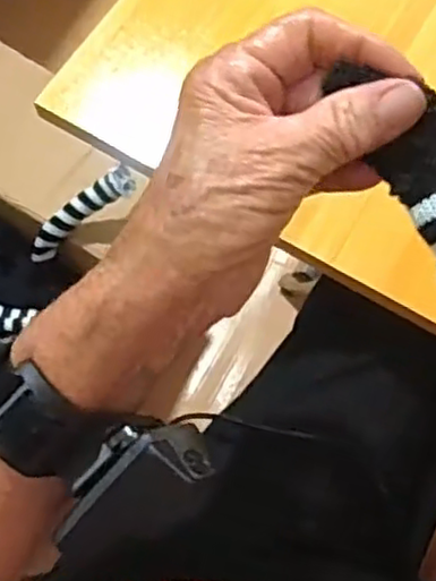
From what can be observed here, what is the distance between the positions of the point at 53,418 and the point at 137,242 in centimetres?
7.3

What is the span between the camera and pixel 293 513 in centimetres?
40.7

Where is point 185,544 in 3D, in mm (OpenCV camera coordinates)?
(-17, 140, 410)

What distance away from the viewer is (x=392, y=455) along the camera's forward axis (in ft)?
1.38

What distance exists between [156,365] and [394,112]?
128 mm

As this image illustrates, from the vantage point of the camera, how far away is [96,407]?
28.6cm

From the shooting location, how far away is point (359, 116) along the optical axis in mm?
260

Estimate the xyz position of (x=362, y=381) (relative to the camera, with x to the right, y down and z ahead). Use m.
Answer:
(0.082, 0.051, 0.413)

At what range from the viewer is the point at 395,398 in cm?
41.6

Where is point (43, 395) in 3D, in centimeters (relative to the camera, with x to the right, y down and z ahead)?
(-6.3, 3.9, 27.8)

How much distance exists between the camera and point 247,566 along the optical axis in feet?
1.32

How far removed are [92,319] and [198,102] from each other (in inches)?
3.39

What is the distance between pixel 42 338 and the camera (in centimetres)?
27.8

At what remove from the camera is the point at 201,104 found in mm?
267

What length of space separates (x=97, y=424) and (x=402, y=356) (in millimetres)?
193

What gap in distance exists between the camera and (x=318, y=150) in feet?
0.84

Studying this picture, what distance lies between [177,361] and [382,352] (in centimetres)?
15.9
